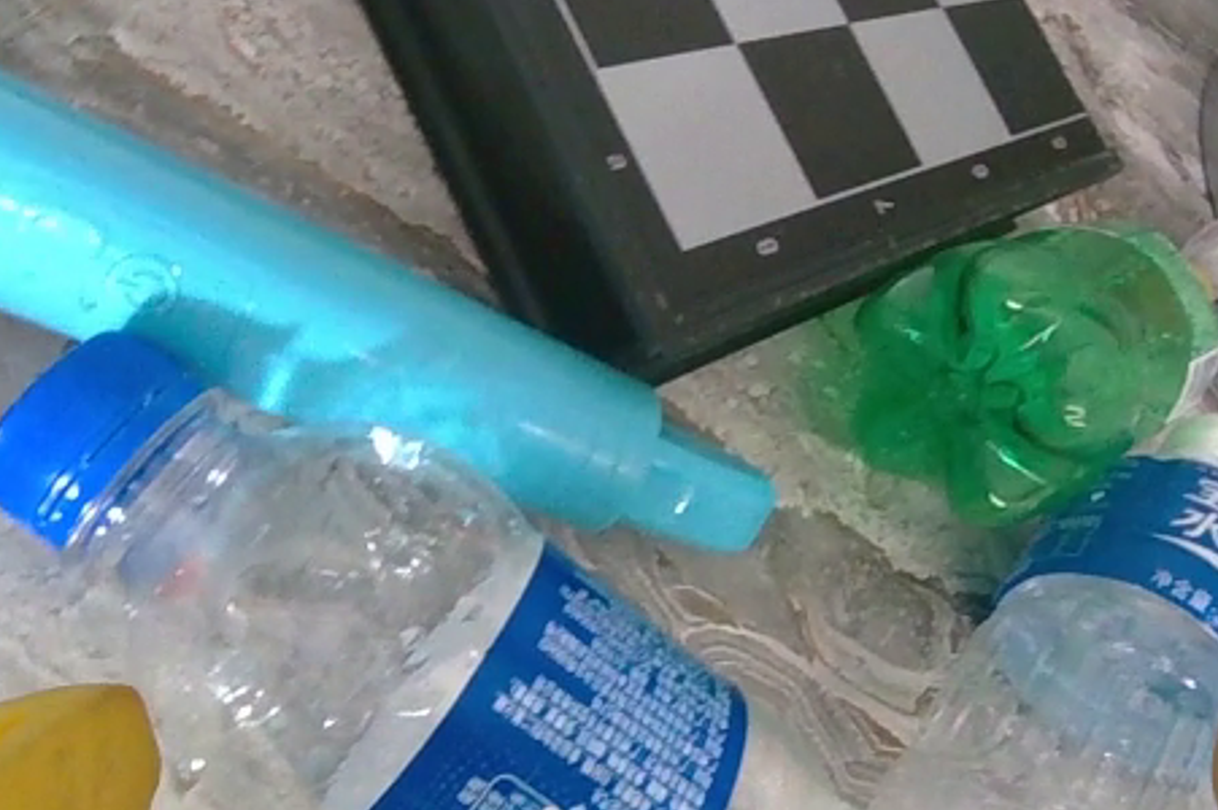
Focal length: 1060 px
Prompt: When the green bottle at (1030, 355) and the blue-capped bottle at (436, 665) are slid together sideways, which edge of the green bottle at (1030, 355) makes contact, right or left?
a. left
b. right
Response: a. left

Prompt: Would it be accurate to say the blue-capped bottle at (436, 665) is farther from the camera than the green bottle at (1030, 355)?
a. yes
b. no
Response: b. no

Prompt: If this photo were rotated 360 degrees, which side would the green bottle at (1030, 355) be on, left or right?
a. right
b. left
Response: a. right

